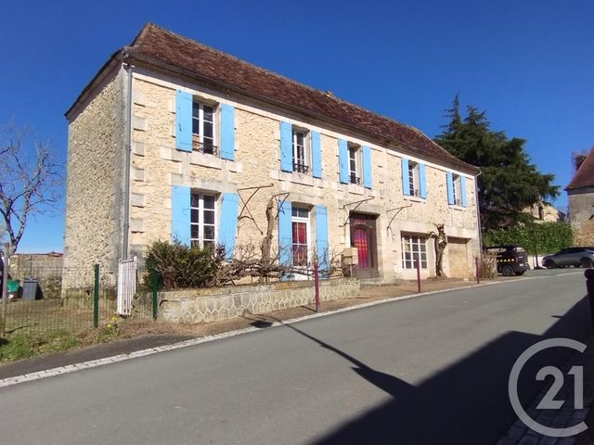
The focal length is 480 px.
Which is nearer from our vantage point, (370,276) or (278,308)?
(278,308)

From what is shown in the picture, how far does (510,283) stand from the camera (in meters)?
17.3

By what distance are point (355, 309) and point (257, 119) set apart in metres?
6.46

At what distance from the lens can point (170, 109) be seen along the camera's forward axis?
1218cm

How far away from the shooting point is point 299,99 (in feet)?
54.3

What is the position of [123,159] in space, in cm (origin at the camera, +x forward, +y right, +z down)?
(1130, -408, -148)

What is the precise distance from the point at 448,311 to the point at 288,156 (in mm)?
7219

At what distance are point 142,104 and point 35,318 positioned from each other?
5441 millimetres

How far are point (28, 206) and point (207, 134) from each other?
1706 centimetres

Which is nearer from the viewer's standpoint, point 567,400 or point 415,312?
point 567,400

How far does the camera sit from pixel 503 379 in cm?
509

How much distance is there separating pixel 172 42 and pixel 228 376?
467 inches

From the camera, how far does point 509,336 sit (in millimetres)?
7172

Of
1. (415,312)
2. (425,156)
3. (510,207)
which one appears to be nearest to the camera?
(415,312)

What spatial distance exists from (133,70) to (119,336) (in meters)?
6.55

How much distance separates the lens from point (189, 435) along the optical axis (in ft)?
12.6

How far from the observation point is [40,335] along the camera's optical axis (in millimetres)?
8711

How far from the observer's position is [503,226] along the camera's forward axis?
1321 inches

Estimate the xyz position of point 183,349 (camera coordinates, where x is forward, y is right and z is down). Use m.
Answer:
(7.41, -1.76, 1.97)

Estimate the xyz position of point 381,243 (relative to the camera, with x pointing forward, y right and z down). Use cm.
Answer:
(1788, 316, 78)

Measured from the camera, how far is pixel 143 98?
11.7 meters

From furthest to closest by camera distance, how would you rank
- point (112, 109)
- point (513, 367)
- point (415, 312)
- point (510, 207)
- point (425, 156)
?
1. point (510, 207)
2. point (425, 156)
3. point (112, 109)
4. point (415, 312)
5. point (513, 367)

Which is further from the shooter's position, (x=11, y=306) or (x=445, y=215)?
(x=445, y=215)
